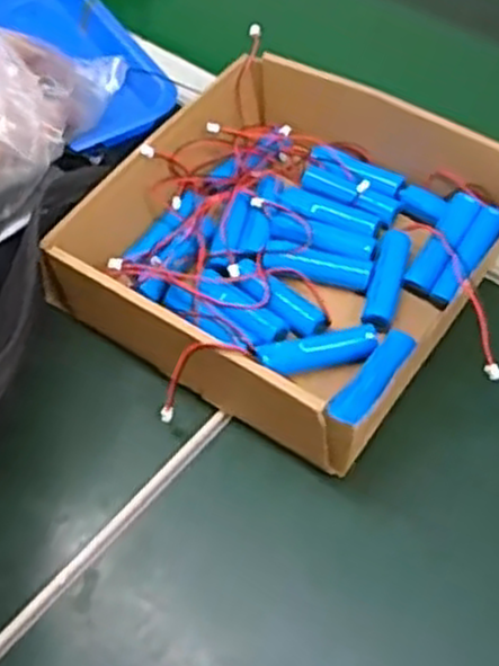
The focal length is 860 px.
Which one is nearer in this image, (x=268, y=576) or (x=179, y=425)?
(x=268, y=576)

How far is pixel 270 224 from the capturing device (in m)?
0.534

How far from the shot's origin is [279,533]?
0.446 metres

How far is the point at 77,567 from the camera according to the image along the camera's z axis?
44.8 centimetres

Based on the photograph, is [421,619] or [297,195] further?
[297,195]

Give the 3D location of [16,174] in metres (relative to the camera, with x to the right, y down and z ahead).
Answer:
(-0.140, -0.096, 0.518)

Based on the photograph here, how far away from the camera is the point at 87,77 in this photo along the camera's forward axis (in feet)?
2.127

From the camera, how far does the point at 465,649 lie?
0.404 metres

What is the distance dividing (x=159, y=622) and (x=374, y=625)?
10.2 cm

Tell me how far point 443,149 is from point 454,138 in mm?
11

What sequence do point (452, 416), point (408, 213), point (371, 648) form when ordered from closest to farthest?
point (371, 648) < point (452, 416) < point (408, 213)

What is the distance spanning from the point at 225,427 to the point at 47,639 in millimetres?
136

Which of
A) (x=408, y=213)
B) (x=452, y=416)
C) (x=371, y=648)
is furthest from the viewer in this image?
(x=408, y=213)

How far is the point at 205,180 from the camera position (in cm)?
56.2

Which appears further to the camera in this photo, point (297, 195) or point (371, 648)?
point (297, 195)

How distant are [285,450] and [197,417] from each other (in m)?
0.054

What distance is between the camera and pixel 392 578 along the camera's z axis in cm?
42.6

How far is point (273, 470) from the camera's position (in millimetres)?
468

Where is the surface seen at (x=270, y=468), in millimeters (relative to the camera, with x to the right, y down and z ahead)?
(12, 71, 469)

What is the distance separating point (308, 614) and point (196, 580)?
5.7cm

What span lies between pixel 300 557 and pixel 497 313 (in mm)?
190

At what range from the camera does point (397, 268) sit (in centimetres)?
50.8

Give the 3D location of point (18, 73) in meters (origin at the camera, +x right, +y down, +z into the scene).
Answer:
(-0.140, -0.158, 0.517)
